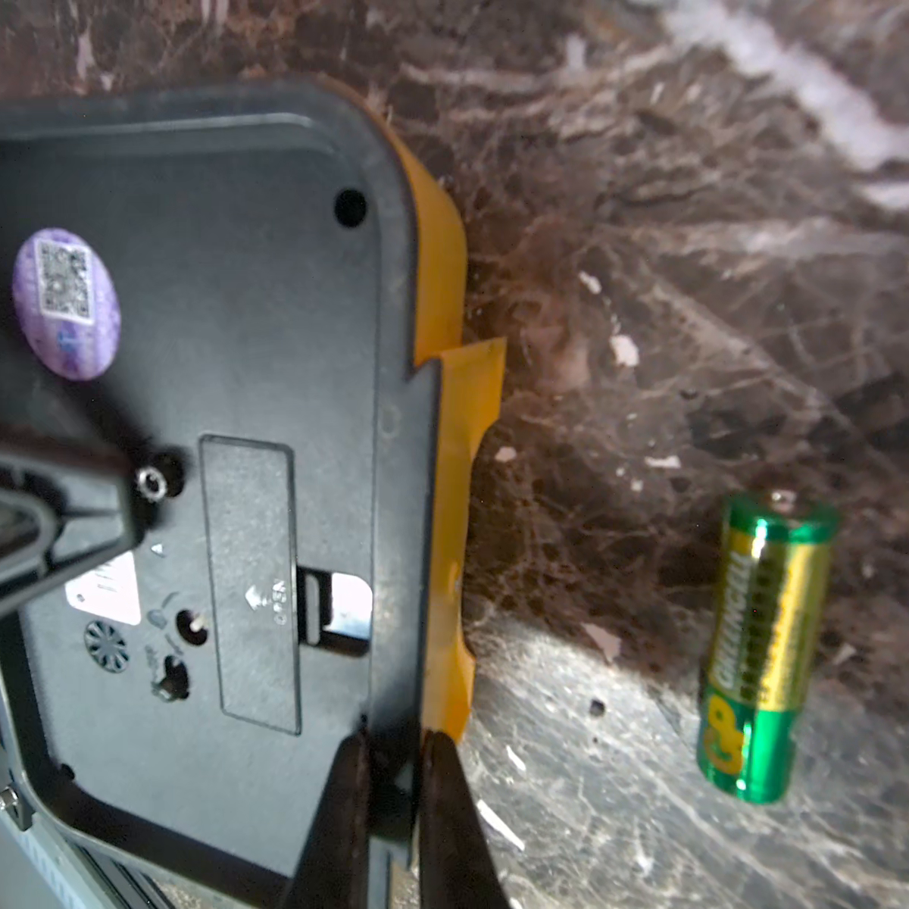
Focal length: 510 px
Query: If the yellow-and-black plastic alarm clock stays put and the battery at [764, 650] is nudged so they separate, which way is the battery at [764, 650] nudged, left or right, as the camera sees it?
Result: right
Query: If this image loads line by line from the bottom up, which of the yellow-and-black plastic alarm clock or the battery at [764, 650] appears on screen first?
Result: the battery
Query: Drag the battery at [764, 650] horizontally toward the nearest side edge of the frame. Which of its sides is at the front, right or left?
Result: right
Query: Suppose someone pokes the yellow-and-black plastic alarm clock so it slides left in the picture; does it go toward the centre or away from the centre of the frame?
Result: away from the centre
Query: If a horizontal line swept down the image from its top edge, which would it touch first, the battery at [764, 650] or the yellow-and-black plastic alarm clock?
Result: the yellow-and-black plastic alarm clock
